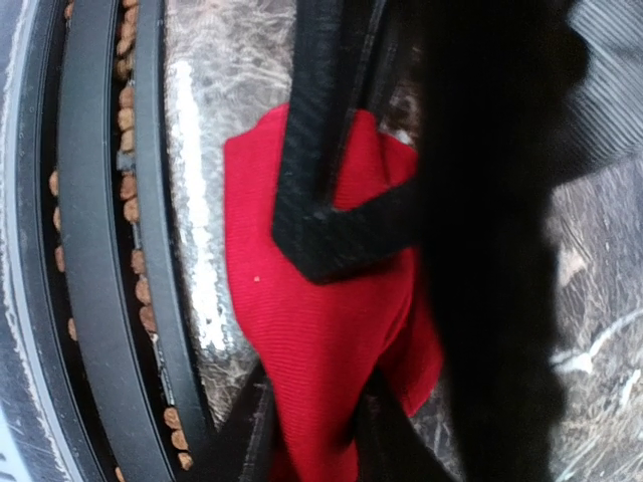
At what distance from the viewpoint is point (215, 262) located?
9.1 centimetres

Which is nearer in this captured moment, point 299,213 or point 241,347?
point 299,213

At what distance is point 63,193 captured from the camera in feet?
0.289

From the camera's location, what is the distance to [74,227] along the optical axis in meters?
0.088

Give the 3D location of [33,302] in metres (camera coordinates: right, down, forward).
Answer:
(-0.091, 0.020, 0.087)

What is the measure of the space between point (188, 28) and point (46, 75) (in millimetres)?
56

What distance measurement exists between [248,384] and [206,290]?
0.037 m

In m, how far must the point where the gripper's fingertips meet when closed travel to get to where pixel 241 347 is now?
0.023

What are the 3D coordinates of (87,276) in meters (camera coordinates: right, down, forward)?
(-0.067, 0.010, 0.088)

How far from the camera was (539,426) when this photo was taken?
0.097 metres

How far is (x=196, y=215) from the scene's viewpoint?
91 millimetres

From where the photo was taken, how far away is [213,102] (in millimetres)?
91

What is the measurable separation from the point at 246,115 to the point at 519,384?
12.3 cm

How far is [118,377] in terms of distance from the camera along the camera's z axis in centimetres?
8.9

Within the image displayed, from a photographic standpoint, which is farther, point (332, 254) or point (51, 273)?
point (51, 273)

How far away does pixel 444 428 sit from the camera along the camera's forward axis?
9.5 centimetres

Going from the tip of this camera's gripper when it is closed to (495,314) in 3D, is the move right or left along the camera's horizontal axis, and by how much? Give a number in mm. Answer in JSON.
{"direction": "right", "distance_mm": 56}

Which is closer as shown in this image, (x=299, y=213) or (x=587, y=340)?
(x=299, y=213)

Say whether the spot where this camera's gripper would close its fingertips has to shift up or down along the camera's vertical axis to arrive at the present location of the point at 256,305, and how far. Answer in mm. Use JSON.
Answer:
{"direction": "up", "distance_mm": 17}

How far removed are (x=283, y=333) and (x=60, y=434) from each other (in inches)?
3.82

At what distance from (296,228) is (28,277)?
94 mm

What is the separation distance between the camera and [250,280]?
0.071 metres

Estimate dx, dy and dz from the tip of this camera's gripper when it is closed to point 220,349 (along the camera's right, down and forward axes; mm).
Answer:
(-27, 0, 11)

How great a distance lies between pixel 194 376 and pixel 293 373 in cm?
4.1

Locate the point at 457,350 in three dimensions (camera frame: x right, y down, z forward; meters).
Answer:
(0.044, 0.033, 0.095)
